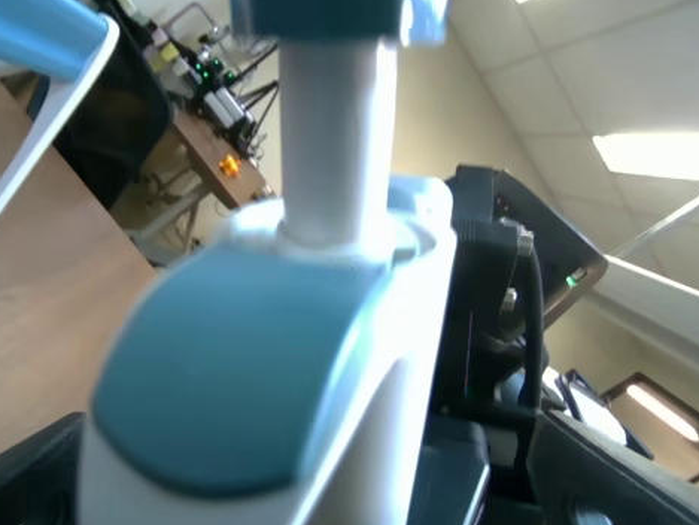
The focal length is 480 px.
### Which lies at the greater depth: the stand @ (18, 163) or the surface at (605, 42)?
In terms of distance to the camera, between the stand @ (18, 163) and the surface at (605, 42) the larger belongs to the surface at (605, 42).

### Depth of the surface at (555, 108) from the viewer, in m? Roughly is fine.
From where the picture was taken, the surface at (555, 108) is about 4.31 m away.

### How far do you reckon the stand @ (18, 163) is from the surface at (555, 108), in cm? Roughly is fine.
The vector from the stand @ (18, 163) to the surface at (555, 108) has a length of 454 cm.

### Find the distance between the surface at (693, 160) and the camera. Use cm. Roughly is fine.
The surface at (693, 160) is at a depth of 341 cm.

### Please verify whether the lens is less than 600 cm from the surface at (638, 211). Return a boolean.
True

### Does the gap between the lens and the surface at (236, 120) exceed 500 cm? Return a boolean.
False

